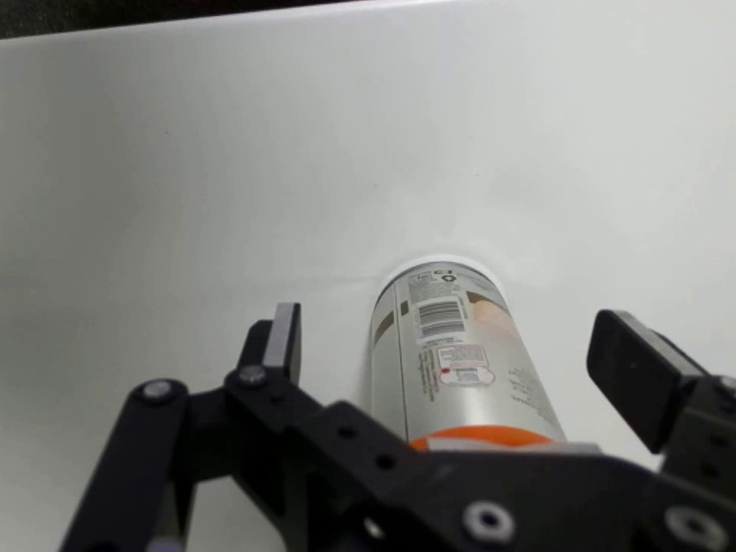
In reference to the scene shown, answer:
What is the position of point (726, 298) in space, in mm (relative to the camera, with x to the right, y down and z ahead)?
(183, 12, 287)

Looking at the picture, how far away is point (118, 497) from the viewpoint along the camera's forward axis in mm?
80

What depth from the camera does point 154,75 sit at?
236mm

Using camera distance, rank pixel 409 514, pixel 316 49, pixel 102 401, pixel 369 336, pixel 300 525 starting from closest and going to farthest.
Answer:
pixel 409 514, pixel 300 525, pixel 316 49, pixel 369 336, pixel 102 401

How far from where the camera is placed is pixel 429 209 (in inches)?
10.45

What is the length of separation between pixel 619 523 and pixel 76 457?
0.379 m

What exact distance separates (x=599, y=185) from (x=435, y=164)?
0.256ft

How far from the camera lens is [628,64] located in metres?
0.235

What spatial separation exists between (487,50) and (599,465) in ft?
0.627

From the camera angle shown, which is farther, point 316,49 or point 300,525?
point 316,49

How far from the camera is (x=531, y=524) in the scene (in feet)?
0.253

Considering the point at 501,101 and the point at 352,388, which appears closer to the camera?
the point at 501,101

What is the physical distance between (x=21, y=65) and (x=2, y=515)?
0.347 metres

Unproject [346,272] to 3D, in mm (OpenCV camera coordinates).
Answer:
(-12, -2, 283)

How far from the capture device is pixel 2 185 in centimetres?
26.3

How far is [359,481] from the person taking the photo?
0.082m

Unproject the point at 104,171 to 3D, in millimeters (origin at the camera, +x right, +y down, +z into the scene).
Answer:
(-135, -54, 258)

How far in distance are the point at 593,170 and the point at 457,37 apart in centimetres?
9.0

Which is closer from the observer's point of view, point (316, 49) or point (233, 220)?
point (316, 49)

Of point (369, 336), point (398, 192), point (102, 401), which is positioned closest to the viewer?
point (398, 192)

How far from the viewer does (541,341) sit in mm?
301

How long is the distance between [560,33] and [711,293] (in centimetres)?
15.7

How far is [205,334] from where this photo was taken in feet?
0.998
